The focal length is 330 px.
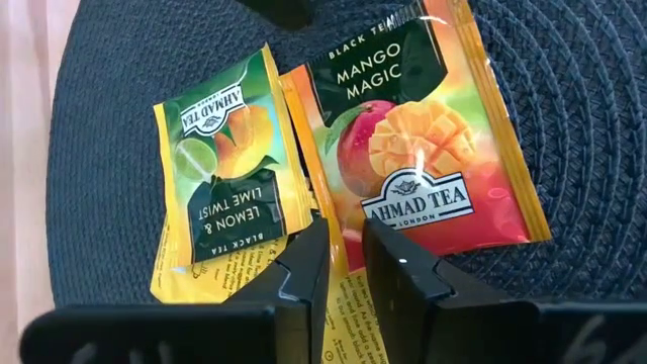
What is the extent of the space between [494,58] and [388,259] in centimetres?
6.6

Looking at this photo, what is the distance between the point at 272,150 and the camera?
0.116m

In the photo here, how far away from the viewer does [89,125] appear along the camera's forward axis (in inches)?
6.75

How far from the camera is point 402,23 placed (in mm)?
98

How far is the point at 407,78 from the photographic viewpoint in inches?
3.79

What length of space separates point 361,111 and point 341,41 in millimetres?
27

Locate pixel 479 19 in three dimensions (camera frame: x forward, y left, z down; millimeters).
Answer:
(99, -48, -49)

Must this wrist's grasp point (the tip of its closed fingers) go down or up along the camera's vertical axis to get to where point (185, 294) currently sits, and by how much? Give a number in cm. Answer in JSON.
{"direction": "down", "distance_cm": 2.9}

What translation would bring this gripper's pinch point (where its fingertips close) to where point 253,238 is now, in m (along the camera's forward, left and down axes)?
(0.007, 0.035, 0.002)

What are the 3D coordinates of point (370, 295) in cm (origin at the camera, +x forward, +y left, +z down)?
(9.8, -1.5, 3.4)

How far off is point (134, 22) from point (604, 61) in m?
0.184

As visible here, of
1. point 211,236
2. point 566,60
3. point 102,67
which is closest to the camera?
point 566,60

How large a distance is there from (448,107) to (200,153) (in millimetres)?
94

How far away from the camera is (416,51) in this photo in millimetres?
96

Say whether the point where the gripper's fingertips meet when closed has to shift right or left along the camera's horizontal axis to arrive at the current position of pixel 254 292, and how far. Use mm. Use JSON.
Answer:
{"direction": "left", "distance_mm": 23}

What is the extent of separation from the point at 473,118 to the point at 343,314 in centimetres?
6.8

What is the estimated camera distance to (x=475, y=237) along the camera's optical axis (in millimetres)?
87

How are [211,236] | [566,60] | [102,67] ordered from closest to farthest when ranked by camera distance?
1. [566,60]
2. [211,236]
3. [102,67]

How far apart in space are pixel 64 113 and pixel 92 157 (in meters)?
0.037

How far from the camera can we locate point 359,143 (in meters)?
0.100

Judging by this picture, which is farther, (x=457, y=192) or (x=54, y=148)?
(x=54, y=148)

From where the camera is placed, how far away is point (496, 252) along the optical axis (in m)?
0.088

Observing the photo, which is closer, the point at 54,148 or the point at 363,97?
the point at 363,97

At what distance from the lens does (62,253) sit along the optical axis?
177 millimetres

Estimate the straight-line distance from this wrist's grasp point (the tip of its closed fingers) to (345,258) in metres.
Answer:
0.011

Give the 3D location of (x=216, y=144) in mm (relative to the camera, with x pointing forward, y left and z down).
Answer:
(127, 41, -14)

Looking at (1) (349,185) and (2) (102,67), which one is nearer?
(1) (349,185)
